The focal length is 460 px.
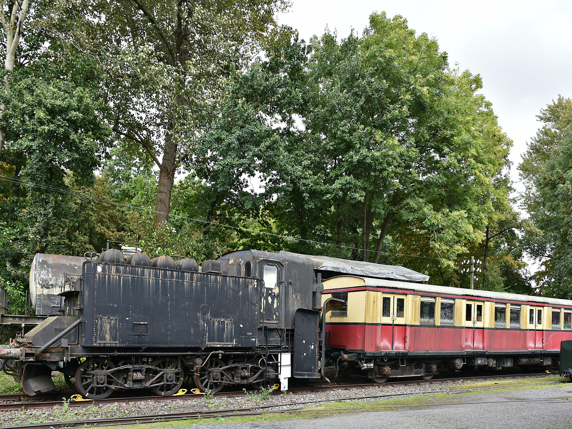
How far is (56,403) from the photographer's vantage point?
368 inches

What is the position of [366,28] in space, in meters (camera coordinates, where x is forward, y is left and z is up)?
(25.77, -4.55, 10.52)

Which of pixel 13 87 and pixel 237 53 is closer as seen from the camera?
pixel 13 87

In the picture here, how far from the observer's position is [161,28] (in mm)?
23472

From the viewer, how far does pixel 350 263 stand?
19.6 metres

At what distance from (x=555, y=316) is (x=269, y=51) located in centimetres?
1839

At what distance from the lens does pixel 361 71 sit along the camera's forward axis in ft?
75.1

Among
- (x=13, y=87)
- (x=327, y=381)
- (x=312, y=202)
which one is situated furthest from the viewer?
(x=312, y=202)

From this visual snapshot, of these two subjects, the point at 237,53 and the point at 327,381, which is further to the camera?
the point at 237,53

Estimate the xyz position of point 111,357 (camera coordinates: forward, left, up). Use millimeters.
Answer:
(9842, 3729, -3054)

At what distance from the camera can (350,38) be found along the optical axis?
2435 centimetres

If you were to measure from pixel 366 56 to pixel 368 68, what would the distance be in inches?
35.8

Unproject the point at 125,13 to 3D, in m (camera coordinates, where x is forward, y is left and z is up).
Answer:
(23.35, 8.11, 10.19)

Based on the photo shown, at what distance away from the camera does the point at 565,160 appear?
35.4 metres

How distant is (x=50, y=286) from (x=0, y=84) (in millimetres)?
9797

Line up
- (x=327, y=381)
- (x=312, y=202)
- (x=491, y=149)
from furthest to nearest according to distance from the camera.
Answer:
(x=491, y=149), (x=312, y=202), (x=327, y=381)

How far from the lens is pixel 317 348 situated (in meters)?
12.0

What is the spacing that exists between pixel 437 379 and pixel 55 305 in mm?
12049

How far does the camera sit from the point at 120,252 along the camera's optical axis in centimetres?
1044

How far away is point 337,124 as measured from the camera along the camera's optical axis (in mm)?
22231

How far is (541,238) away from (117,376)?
38.2m

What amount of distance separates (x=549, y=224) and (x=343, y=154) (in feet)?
80.5

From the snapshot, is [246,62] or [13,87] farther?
[246,62]
